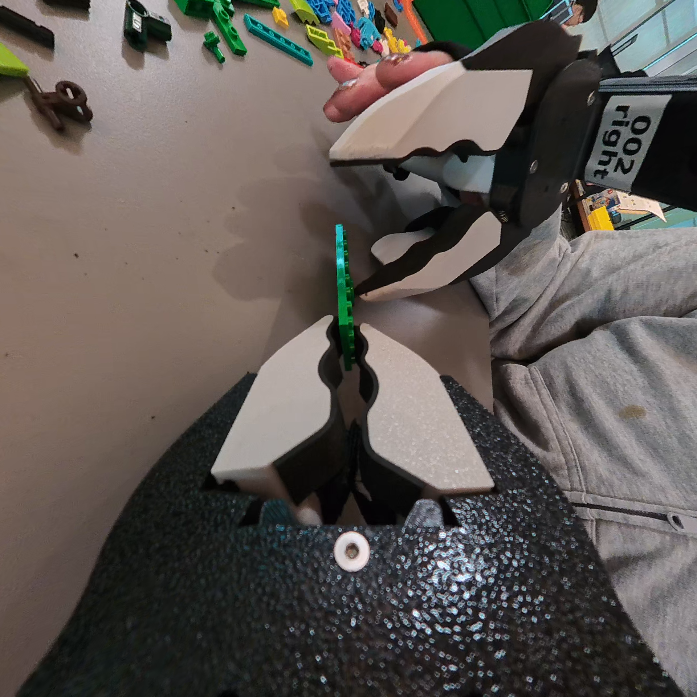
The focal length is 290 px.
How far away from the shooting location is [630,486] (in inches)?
7.47

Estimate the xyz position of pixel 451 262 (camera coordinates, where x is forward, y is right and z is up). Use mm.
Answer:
(155, 54, 45)

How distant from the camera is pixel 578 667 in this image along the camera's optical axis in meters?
0.038

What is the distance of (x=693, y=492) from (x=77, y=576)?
11.54 inches

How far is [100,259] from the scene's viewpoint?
9.4 cm

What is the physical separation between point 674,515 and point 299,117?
0.324m

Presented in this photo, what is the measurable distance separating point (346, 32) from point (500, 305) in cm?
27.0

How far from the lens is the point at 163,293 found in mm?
104

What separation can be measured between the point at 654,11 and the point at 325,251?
7.559 m

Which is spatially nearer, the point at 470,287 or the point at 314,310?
the point at 314,310

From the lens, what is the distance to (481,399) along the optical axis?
0.816 feet

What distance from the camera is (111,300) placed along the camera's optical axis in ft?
0.305

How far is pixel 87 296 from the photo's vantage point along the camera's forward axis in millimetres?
89

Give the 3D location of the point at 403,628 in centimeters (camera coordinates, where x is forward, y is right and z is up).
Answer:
(4.1, 0.8, -4.0)

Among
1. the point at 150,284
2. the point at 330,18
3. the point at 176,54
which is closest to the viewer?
the point at 150,284

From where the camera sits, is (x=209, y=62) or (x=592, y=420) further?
(x=592, y=420)

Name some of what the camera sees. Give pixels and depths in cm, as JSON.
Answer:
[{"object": "flat green studded plate", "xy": [345, 298], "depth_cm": 11.3}, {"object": "grey table", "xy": [151, 226], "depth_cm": 10.6}, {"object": "grey sleeve", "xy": [584, 358], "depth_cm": 26.1}]

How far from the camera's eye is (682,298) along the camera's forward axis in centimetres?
25.0
